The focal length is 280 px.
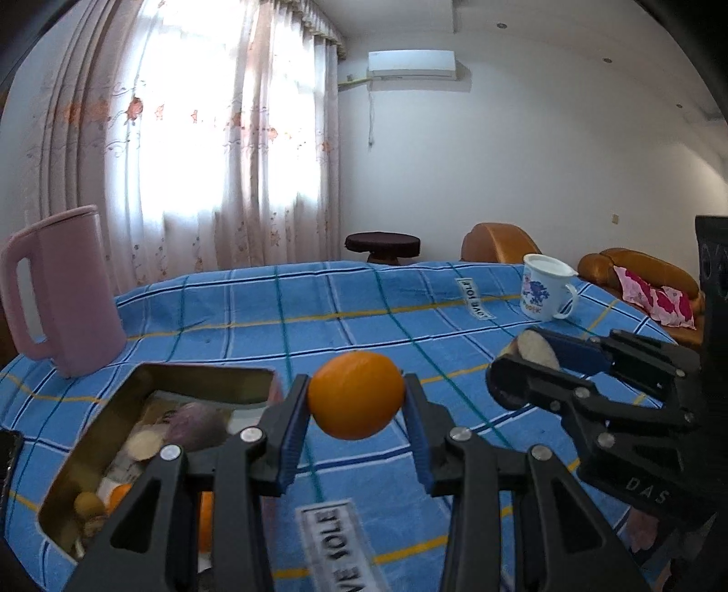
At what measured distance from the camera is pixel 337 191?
2.31 meters

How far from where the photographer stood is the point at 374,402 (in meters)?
0.10

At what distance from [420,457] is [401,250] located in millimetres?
2102

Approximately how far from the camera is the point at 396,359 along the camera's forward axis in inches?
12.13

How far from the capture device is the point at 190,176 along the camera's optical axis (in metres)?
0.96

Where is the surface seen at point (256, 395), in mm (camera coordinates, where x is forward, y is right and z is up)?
(224, -86, -73)

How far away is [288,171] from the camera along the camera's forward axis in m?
1.70

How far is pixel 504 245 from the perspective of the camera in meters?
1.26

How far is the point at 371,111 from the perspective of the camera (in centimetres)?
210.8

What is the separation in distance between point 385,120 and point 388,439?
268.3 centimetres

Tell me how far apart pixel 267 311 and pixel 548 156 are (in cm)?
277.4

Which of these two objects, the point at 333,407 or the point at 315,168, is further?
the point at 315,168

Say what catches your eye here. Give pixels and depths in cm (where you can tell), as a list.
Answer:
- mug (544, 287): 37.9 cm
- blue checked tablecloth (364, 310): 40.9 cm
- metal tin (150, 378): 21.1 cm
- pink kettle (64, 287)

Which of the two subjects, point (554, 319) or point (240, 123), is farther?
point (240, 123)

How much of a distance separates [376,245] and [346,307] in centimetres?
173.4

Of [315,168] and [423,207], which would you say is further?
[423,207]

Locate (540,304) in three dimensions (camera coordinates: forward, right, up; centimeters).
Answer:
(39.6, 31.1, 1.2)

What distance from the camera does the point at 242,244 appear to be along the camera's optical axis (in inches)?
51.87
